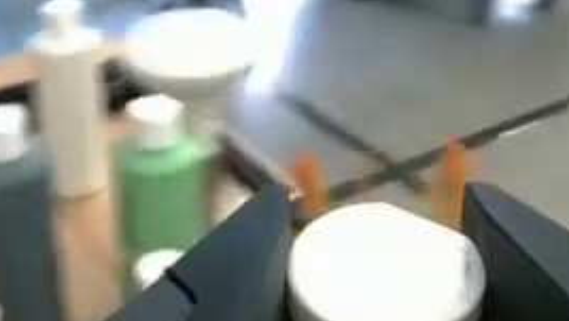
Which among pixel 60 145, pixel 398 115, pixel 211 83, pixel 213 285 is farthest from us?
pixel 398 115

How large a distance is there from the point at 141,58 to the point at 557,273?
39.6 centimetres

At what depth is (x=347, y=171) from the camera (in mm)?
2159

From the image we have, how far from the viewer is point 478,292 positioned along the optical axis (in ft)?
0.287

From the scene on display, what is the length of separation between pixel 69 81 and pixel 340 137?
1.842 meters

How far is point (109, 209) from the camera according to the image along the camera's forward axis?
584 millimetres

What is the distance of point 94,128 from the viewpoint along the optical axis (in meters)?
0.570

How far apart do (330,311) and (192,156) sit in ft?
1.071

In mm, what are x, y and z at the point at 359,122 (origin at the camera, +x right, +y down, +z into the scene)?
(269, -138, 2433)

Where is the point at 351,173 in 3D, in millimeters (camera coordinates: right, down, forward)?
(210, 36, 2147)

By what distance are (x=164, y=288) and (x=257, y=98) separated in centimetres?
249.1

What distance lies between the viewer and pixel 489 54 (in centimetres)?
299.1

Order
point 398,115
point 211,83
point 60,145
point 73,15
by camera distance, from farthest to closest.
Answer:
point 398,115 → point 60,145 → point 73,15 → point 211,83

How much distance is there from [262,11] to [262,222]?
10.799 feet

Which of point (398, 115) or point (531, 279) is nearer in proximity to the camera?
point (531, 279)

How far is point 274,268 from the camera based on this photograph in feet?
0.274

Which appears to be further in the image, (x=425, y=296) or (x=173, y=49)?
(x=173, y=49)

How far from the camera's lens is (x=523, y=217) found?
92 millimetres

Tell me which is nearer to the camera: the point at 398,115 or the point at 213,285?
the point at 213,285

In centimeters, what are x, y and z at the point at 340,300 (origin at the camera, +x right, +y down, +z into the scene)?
(0.7, 1.7, 8.6)

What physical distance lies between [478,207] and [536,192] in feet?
7.035

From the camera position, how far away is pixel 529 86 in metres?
2.737

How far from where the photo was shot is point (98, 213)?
0.578 metres
